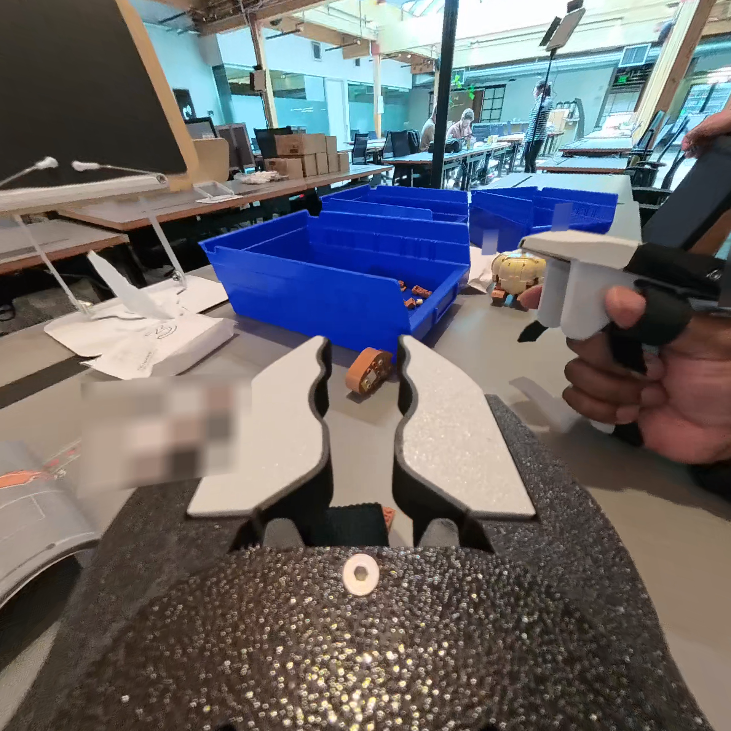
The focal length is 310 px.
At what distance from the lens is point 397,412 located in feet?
0.92

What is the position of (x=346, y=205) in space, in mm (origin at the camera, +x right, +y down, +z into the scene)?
(-42, -353, 674)

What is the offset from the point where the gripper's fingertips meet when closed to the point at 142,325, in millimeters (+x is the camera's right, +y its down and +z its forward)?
(-305, -44, 278)

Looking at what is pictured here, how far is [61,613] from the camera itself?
17.0cm

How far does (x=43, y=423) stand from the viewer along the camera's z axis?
0.938ft

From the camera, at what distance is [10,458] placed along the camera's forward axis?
211 millimetres

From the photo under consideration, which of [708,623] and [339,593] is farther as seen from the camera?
[708,623]

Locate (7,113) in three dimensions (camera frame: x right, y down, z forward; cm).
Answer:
(-40.0, -28.2, 34.2)

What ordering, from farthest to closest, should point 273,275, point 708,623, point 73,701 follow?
point 273,275, point 708,623, point 73,701

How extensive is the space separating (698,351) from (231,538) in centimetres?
23.6

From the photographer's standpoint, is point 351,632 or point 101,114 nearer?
point 351,632

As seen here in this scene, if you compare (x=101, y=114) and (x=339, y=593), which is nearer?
(x=339, y=593)

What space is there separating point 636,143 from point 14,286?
17.921 feet

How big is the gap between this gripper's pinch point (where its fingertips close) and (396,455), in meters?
0.08

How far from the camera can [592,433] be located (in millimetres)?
255

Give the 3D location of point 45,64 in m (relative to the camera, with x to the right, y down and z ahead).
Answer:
(-0.373, -0.351, 0.357)

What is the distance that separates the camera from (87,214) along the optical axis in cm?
150.0

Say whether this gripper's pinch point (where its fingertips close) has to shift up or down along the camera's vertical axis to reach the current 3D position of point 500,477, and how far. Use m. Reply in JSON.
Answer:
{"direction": "down", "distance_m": 0.036}

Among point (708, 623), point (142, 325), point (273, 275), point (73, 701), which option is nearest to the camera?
point (73, 701)

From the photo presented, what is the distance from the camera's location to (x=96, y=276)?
1.50 metres

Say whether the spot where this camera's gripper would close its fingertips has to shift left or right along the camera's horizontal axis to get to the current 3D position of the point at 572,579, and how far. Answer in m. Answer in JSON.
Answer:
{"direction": "right", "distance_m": 0.036}

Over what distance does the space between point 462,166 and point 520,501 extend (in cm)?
570.9

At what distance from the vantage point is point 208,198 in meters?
1.66

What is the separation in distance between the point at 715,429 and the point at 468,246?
12.39 inches

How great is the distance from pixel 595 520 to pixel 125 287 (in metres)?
0.48

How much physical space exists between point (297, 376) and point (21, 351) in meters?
0.50

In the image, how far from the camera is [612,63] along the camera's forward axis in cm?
462.2
